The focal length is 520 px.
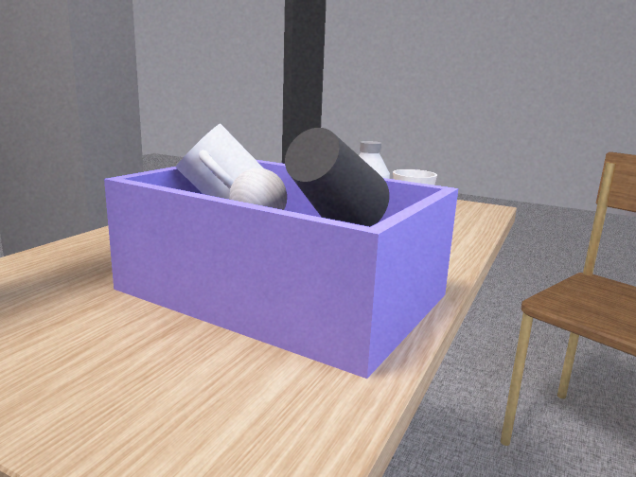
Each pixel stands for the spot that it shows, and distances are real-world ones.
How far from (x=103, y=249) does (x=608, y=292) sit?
1.429 metres

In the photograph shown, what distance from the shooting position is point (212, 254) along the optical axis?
0.463 m

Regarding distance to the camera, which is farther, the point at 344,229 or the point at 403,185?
the point at 403,185

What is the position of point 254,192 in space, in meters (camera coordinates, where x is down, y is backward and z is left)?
(-0.042, -0.476, 0.059)

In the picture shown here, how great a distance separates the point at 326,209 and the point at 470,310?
212.3cm

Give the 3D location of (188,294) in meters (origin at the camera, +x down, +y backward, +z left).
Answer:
(0.054, -0.492, 0.123)

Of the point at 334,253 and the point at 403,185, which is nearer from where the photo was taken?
the point at 334,253

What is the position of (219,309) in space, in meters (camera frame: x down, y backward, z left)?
(0.066, -0.476, 0.091)

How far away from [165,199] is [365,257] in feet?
0.679

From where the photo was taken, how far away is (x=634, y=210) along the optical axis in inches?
60.54

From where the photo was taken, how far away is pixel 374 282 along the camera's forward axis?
1.259 ft

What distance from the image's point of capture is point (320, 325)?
0.419 meters

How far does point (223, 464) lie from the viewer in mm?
314

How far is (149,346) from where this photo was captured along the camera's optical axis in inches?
17.37

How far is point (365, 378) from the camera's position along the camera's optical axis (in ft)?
1.342

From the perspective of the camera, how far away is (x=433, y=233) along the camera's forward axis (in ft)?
1.612

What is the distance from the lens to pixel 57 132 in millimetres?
1524

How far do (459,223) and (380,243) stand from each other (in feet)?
1.686

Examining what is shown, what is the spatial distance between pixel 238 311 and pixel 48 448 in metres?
0.184

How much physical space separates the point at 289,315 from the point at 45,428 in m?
0.192
